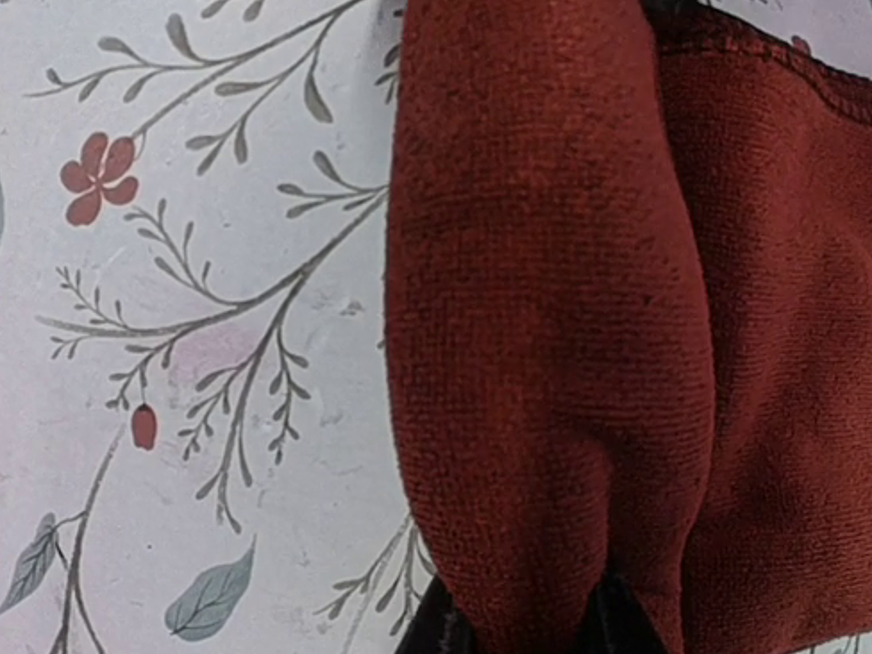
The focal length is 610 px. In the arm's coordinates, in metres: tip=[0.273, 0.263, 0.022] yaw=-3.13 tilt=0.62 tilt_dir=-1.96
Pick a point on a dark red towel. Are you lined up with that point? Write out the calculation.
Dark red towel: at (738, 365)
Going straight down, the gripper lands at: (528, 576)
Error right in the image ≈ 0.041 m
Error up in the image ≈ 0.034 m
Image right, in the arm's axes = (cos(yaw), sin(yaw)) = (cos(-3.13), sin(-3.13)) = (-1.000, -0.012)
Image up, in the arm's axes = (-sin(yaw), cos(yaw)) = (0.012, -1.000)
Move = error right * image right + error up * image up = 0.041 * (-1.000, -0.012) + 0.034 * (0.012, -1.000) = (-0.041, -0.034) m
New position = tip + move = (0.273, 0.263) + (-0.041, -0.034) = (0.232, 0.229) m
Distance to move = sqrt((-0.041)^2 + (-0.034)^2) = 0.053 m
Lined up (within 0.02 m)? 0.053 >= 0.02, so no
